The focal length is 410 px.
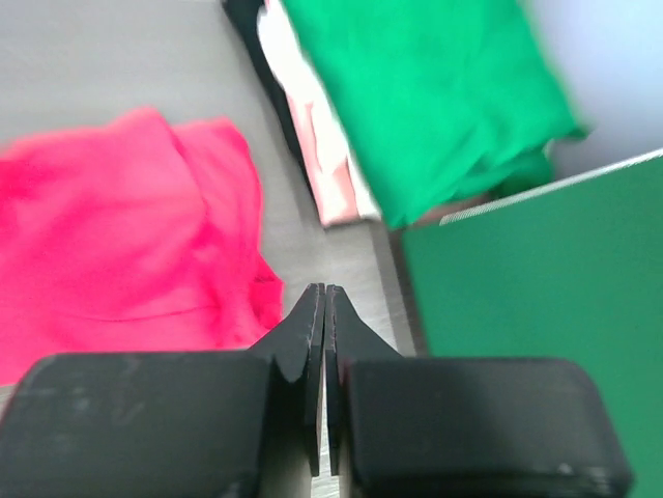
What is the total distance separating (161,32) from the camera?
1.172ft

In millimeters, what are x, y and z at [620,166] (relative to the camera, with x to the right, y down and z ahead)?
(173, -49, 242)

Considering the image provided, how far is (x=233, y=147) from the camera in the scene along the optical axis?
328 millimetres

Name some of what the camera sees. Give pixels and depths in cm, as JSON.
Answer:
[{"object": "folded green t-shirt", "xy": [435, 93], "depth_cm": 28.5}]

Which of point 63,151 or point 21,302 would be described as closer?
point 21,302

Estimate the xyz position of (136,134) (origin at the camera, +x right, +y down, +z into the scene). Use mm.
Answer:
(-150, -87, 307)

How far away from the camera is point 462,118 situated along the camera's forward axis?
281 mm

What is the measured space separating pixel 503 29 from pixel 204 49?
10.18 inches

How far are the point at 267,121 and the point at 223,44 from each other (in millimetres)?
86

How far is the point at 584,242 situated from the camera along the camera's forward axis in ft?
0.812

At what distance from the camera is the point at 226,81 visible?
0.361 m

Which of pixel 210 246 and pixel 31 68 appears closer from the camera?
pixel 210 246

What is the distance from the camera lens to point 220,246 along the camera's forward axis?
0.974ft

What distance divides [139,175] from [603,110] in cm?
37.8

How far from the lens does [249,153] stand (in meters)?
0.350

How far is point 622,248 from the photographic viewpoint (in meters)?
0.235

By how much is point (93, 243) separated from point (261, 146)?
15.4cm

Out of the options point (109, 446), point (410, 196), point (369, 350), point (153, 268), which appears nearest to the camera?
point (109, 446)
